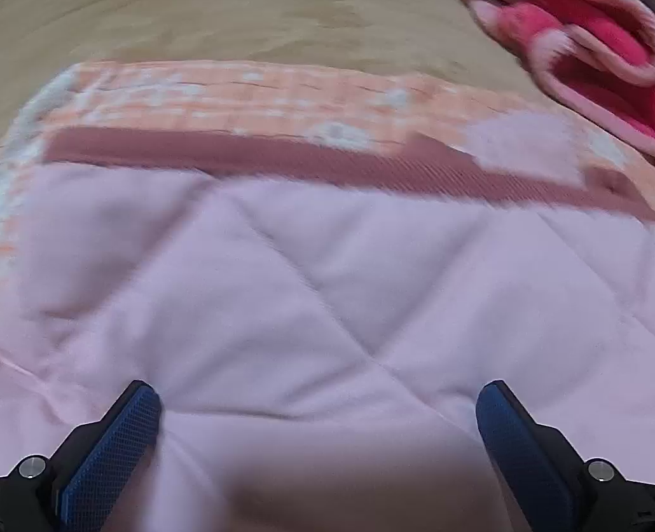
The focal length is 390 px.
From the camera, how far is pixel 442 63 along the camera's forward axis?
1.208ft

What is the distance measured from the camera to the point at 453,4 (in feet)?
1.665

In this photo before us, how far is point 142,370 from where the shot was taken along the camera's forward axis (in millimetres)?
116

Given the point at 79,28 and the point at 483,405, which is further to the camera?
the point at 79,28

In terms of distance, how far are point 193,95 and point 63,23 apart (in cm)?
42.1

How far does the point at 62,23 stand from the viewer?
1.406 ft

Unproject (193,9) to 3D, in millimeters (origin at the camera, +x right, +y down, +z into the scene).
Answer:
(-176, -347, 420)

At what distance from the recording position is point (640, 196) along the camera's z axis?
217mm

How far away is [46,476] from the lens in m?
0.057

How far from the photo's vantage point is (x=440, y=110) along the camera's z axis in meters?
0.306

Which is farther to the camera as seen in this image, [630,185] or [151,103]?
[151,103]

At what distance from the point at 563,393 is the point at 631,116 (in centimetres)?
45.1

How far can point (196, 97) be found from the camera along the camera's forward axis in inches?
11.32

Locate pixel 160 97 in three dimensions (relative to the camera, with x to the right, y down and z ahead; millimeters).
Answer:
(-138, -143, 286)

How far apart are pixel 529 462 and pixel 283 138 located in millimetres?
247

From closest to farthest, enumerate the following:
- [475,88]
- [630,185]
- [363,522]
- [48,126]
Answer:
1. [363,522]
2. [630,185]
3. [48,126]
4. [475,88]

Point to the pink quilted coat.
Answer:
(346, 307)

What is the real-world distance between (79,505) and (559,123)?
1.039ft
